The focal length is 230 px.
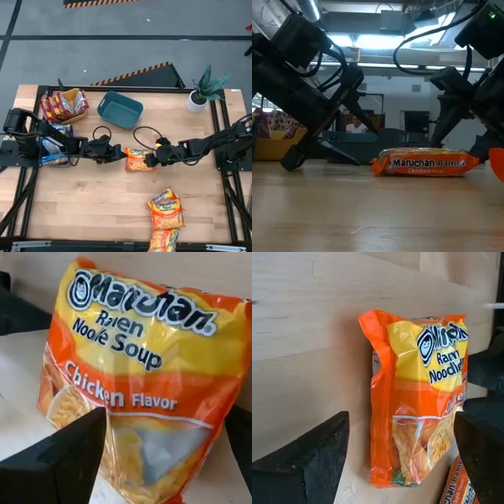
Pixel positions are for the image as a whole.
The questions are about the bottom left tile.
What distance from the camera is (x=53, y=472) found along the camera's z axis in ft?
0.188

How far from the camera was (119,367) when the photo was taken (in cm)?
11.0

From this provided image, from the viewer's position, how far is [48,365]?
15.4 centimetres

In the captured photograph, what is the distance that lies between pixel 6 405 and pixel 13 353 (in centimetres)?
6.4

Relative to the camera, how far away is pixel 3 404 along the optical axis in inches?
11.11

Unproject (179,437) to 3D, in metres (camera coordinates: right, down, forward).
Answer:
(0.023, 0.025, 0.095)

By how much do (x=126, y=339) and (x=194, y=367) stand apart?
0.036m

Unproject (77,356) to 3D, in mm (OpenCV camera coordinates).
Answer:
(-27, -12, 132)

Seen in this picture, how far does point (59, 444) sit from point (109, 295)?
82 mm

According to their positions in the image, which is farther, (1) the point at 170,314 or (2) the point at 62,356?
(2) the point at 62,356

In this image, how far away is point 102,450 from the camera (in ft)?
0.315

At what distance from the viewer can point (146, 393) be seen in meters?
0.102

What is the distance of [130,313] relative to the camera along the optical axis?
110 mm

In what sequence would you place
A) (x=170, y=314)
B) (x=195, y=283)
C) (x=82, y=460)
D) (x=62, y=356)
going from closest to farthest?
(x=82, y=460)
(x=170, y=314)
(x=195, y=283)
(x=62, y=356)

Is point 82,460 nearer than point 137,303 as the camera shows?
Yes

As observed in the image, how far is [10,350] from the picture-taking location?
265 millimetres

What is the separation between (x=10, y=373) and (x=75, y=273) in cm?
17.1
